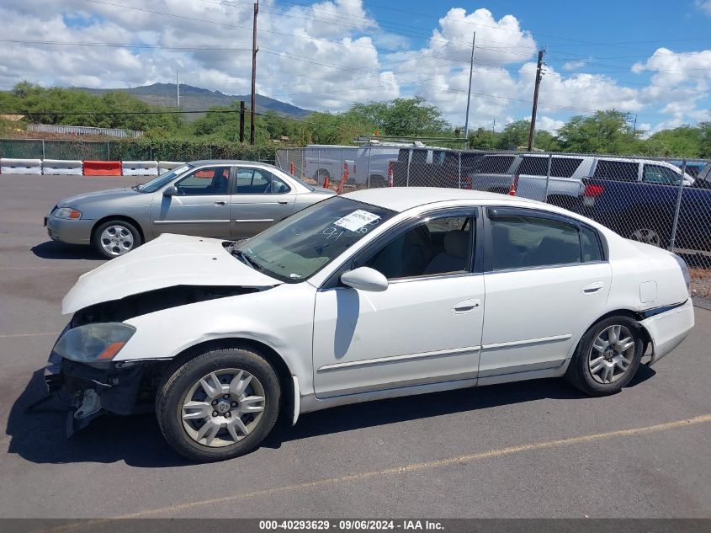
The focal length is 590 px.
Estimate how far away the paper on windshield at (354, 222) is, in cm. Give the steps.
Edge pixels: (334, 224), (380, 217)
Physical size ≈ 33.1 cm
Size in the image = √((380 − 334)² + (224 − 217)²) = 47 px
Distance = focal length × physical size / size in the image = 590 × 33.1 / 47 = 415.5 cm
